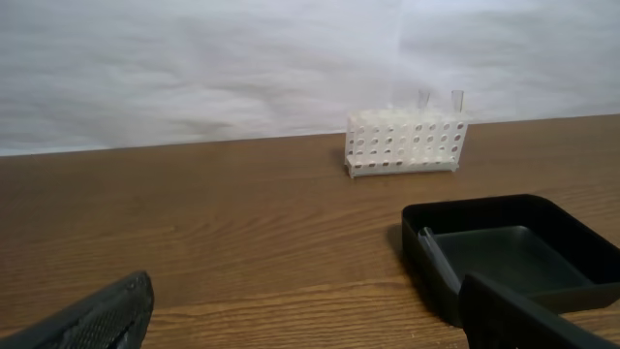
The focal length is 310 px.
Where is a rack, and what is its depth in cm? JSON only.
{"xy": [404, 144], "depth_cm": 48.2}
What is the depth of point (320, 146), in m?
0.596
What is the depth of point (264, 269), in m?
0.331
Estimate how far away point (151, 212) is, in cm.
42.1
